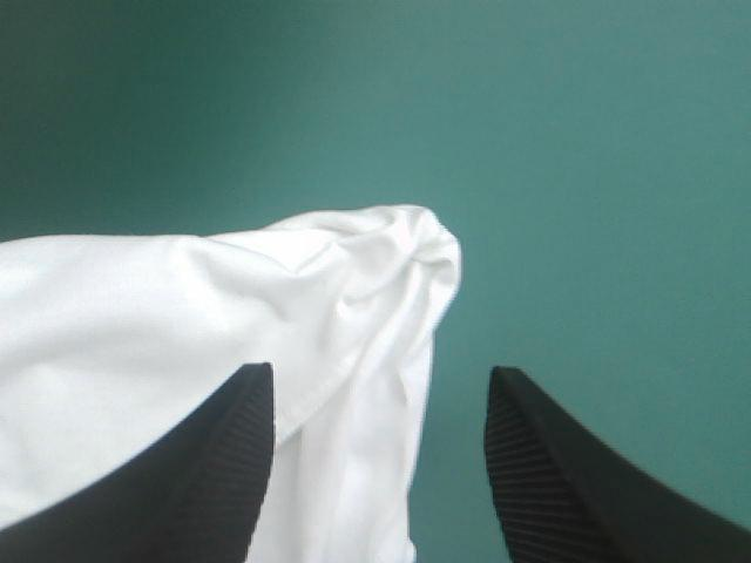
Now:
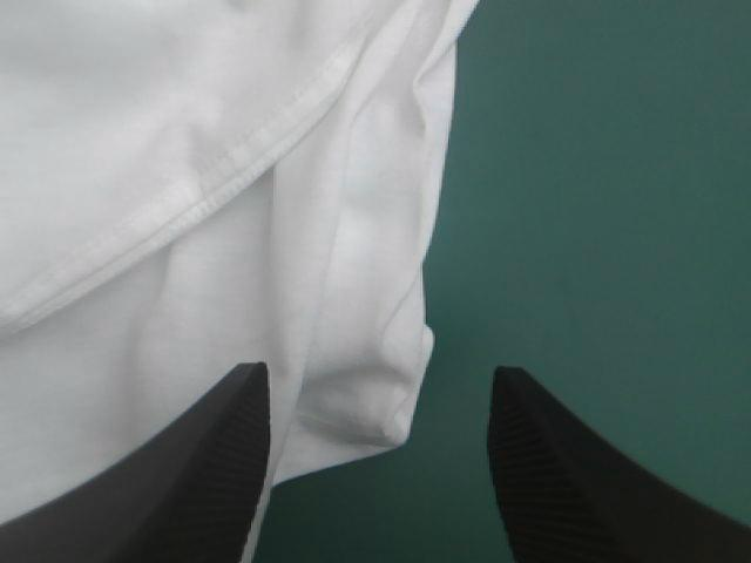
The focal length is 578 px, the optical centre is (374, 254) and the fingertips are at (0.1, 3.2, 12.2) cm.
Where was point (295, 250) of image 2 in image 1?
[314, 492]
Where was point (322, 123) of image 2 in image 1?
[335, 401]
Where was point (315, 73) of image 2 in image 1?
[331, 369]
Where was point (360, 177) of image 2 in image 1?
[362, 435]
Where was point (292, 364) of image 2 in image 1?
out of view
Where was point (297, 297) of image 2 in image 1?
[315, 529]
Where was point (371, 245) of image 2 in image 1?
[369, 484]
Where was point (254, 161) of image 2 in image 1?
[289, 427]
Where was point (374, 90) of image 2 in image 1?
[372, 375]
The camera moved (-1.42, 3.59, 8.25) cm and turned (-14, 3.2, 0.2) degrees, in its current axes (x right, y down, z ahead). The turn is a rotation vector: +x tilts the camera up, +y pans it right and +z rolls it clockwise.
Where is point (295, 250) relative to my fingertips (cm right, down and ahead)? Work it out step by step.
In image 1: (314, 492)
Lens distortion: small
Corrected for the turn = (314, 492) rotated by (14, -3.2, -0.2) degrees = (287, 340)
Shift in y = 340 - 250 = 90 px
Pixels from centre = 340 - 254 = 86 px
Depth = (focal length * move down - pixels from centre * move ahead) / shift = (578 * 3.59 - 86 * 8.25) / 90 = (2075.02 - 709.5) / 90 = 1365.52 / 90 = 15.2 cm
Right of the camera = (x - centre x) * depth / focal length = (295 - 374) * 15.2 / 578 = -2.1 cm
Down from the camera = (y - centre y) * depth / focal length = (250 - 254) * 15.2 / 578 = -0.1 cm
From the fingertips = (right, down, depth) - fingertips = (-2.1, -0.1, 15.2) - (0.1, 3.2, 12.2) = (-2.2, -3.3, 3.0) cm
Between the fingers? no
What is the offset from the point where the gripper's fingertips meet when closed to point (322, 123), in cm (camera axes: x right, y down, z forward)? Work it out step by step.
In image 1: (335, 401)
Lens distortion: small
Corrected for the turn = (335, 401) rotated by (14, -3.2, -0.2) degrees = (304, 257)
Shift in y = 257 - 123 = 134 px
Pixels from centre = 257 - 254 = 3 px
Depth = (focal length * move down - pixels from centre * move ahead) / shift = (578 * 3.59 - 3 * 8.25) / 134 = (2075.02 - 24.75) / 134 = 2050.27 / 134 = 15.3 cm
Right of the camera = (x - centre x) * depth / focal length = (322 - 374) * 15.3 / 578 = -1.4 cm
Down from the camera = (y - centre y) * depth / focal length = (123 - 254) * 15.3 / 578 = -3.5 cm
From the fingertips = (right, down, depth) - fingertips = (-1.4, -3.5, 15.3) - (0.1, 3.2, 12.2) = (-1.5, -6.7, 3.1) cm
Between the fingers? no
